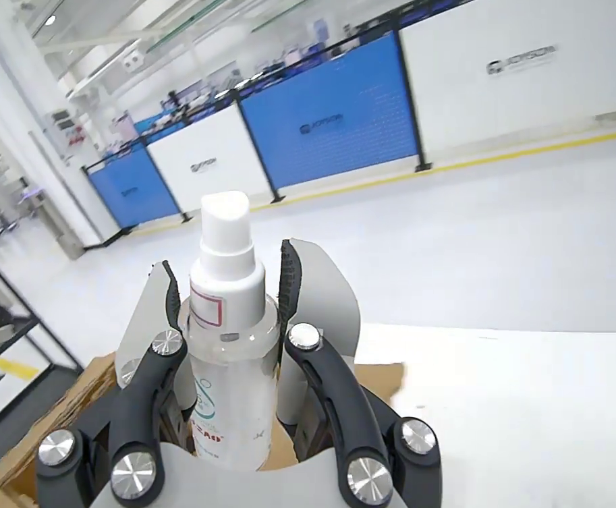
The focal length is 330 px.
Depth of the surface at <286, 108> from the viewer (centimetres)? Maybe 295.6 centimetres.
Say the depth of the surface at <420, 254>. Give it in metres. 1.866 metres or so.
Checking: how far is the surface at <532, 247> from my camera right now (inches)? Its depth is about 63.6 inches.
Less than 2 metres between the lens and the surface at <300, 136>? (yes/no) no
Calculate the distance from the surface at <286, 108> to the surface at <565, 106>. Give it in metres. Estimated: 2.099 metres.
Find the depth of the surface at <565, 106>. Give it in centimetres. 233.8 centimetres or so.
